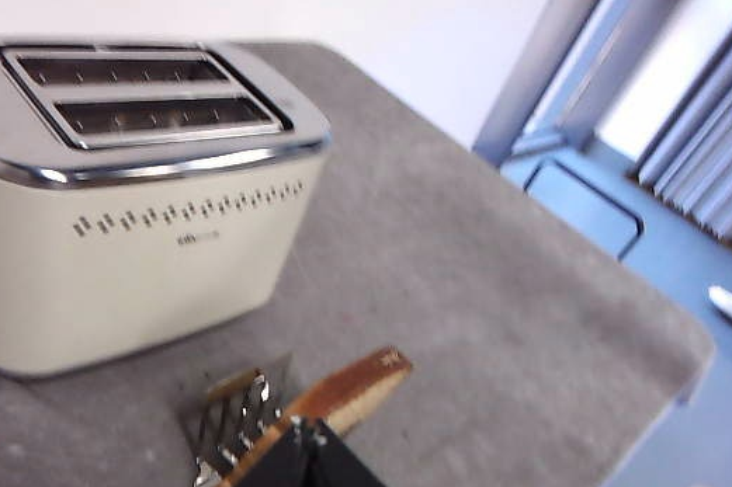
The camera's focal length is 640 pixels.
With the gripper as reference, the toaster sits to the left.
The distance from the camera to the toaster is 34.7 centimeters.
